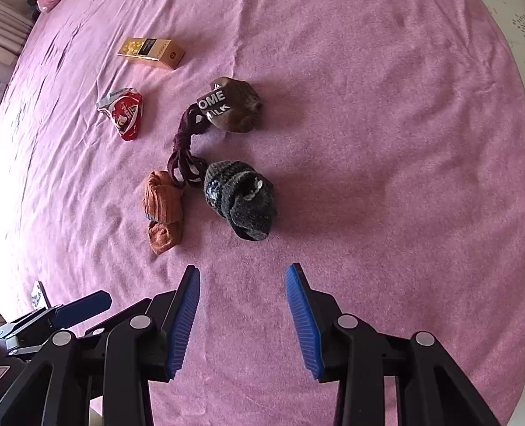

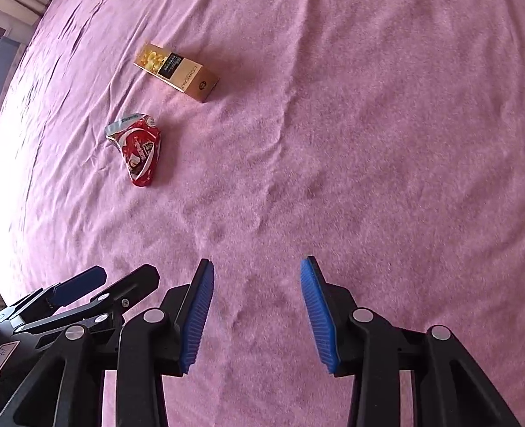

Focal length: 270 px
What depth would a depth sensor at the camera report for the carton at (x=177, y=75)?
Estimated at 26.1 cm.
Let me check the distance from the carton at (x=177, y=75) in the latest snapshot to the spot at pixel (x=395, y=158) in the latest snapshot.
Close to 23.9 cm.
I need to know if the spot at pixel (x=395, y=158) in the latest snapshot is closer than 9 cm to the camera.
no
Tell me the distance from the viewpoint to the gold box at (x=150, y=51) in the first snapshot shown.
Somewhere near 31.4 cm.
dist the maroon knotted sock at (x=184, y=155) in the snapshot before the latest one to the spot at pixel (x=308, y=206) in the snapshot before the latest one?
It comes to 14.0 cm.
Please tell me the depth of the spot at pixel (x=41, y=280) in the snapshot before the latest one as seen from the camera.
I'd say 42.5 cm.
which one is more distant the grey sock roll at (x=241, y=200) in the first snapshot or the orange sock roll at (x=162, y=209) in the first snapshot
The orange sock roll, it's more distant.
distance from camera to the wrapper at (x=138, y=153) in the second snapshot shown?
Depth: 29.3 cm.
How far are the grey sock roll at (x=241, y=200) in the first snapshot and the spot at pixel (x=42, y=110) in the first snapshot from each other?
Best guess: 72.4 cm.
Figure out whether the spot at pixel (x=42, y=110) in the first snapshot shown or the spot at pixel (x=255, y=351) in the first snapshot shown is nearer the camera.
Pretty sure it's the spot at pixel (x=255, y=351) in the first snapshot shown.
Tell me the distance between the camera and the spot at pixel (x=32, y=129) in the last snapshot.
The depth is 52.4 cm.
